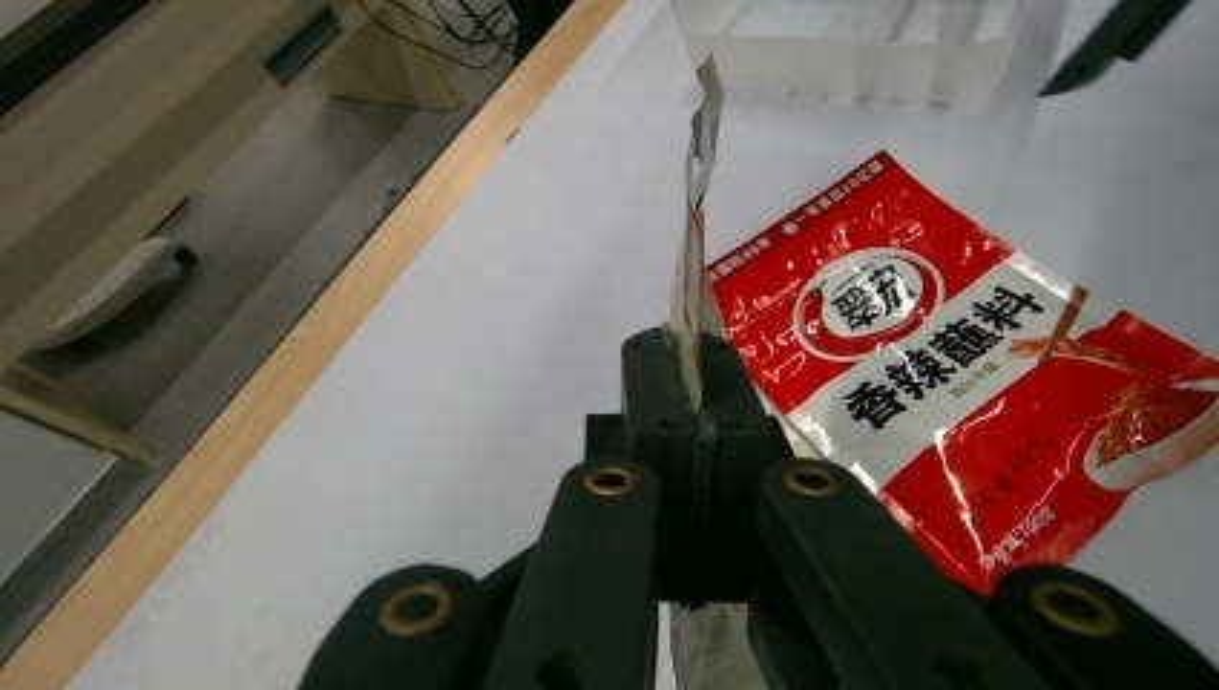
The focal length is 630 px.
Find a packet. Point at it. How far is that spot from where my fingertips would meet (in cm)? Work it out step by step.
Where the fingertips would meet: pixel (663, 386), depth ≈ 11.4 cm
Packet: pixel (1001, 398), depth ≈ 28.4 cm
Forward = object depth − fingertip depth = 28.4 − 11.4 = 17.0 cm
Right of the fingertips ≈ 17.0 cm
Down from the fingertips ≈ 1.7 cm
Total distance = √(forward² + right² + down²) = √(17.0² + 17.0² + 1.7²) = 24.1 cm
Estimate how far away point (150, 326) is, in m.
1.59
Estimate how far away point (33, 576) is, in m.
1.18
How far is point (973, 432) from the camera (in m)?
0.28
